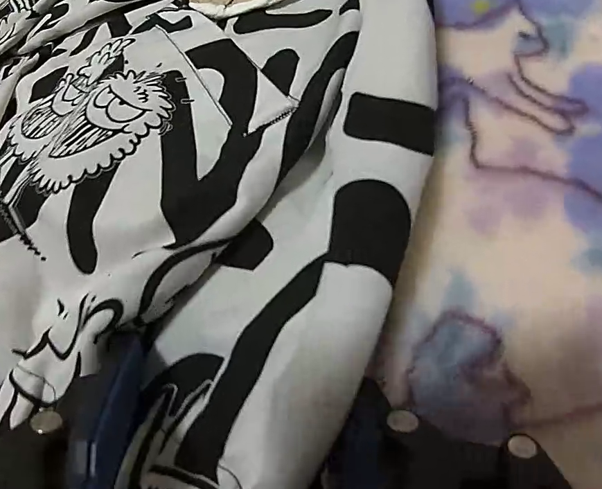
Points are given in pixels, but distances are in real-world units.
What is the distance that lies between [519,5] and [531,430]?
16.6 centimetres

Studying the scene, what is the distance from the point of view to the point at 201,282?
116 millimetres

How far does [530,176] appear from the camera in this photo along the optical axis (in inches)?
4.54

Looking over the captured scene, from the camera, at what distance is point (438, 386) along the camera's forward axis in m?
0.102

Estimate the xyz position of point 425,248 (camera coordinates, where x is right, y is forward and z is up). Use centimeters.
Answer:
(3.5, 11.8, -0.1)

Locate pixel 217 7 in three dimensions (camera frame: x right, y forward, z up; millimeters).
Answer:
(-38, 190, 122)

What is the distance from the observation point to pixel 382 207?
9.5 cm

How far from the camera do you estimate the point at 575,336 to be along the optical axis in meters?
0.092

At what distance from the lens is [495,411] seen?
0.313 ft

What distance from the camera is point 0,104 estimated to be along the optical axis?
0.191 meters

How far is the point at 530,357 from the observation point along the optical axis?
9.6 centimetres

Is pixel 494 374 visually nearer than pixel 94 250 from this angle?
Yes

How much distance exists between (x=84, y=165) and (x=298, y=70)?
0.275 ft

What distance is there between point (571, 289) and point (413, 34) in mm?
84

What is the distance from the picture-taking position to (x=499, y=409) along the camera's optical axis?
9.5 centimetres

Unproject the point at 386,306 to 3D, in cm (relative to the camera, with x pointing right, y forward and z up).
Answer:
(1.9, 9.1, -1.3)

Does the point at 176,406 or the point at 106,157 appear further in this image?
the point at 106,157

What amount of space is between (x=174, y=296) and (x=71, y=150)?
0.234ft

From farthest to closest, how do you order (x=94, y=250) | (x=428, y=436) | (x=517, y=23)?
(x=517, y=23)
(x=94, y=250)
(x=428, y=436)

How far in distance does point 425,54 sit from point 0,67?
0.342 metres

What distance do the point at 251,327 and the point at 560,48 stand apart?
0.155m

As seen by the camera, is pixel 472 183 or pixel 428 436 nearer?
pixel 428 436

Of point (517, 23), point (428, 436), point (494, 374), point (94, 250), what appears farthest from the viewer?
point (517, 23)
